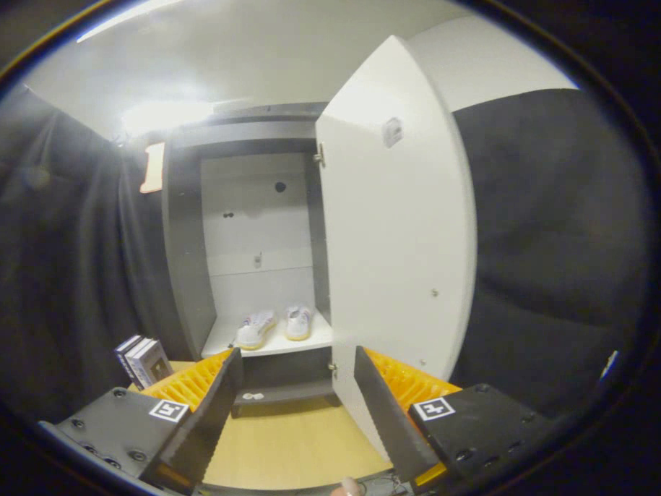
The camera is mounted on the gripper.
Give me the depth of the point at column 281, row 408. No need to be exact.
57 centimeters
Quick one: depth of the open shoe cabinet at pixel column 183, row 264? No need to be exact. (Use 'skip' if it's out of view.)
47 centimeters
how far between the point at column 204, row 267 and the point at column 198, row 233
No need to be exact.
12 centimeters
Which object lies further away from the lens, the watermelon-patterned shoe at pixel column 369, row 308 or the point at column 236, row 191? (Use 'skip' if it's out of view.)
skip
